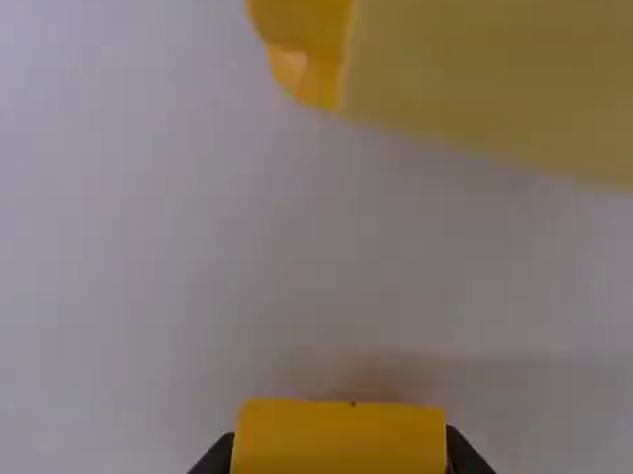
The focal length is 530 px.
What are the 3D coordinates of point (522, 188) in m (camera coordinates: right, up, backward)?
(0.032, 0.008, -0.081)

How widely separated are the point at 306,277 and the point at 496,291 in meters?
0.033

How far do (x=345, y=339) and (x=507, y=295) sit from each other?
3.0cm

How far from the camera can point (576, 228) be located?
0.269ft

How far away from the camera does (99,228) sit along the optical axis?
0.308 feet

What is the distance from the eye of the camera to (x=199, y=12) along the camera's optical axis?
3.06 inches

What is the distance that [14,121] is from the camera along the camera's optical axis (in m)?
0.088

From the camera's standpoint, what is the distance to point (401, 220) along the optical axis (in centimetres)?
8.5

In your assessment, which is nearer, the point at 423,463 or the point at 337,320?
the point at 423,463

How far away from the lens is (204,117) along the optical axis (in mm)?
84

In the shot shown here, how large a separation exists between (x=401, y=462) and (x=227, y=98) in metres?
0.060

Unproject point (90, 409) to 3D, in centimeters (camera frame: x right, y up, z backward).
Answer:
(-4.8, -3.7, -11.1)

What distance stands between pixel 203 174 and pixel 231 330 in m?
0.030

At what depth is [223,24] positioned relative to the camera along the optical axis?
0.078 m

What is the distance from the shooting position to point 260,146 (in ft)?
0.276

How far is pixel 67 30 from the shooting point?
8.1 centimetres

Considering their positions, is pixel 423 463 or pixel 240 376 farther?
pixel 240 376

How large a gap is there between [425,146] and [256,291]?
3.9cm

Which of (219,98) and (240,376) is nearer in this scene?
(219,98)

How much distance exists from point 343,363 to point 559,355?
1.54 inches

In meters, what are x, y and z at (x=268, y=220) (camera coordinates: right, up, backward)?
(-0.008, 0.003, -0.089)
